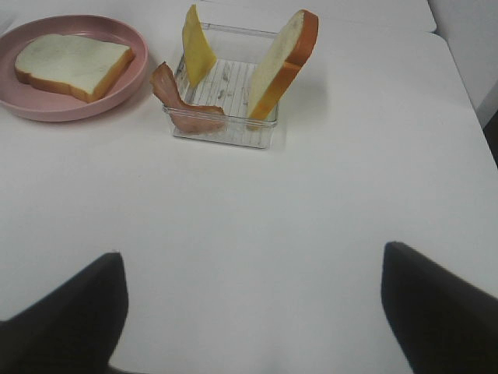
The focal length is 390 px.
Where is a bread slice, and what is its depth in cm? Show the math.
Pixel: (78, 66)
Edge pixels: (18, 55), (118, 76)
Size in pixels = √((118 - 18)² + (76 - 55)²) = 102 px
Actual size ≈ 12.8 cm
Distance = focal length × actual size / size in pixels = 390 × 12.8 / 102 = 48.9 cm
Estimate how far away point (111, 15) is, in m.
0.63
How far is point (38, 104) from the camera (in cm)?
48.7
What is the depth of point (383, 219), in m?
0.42
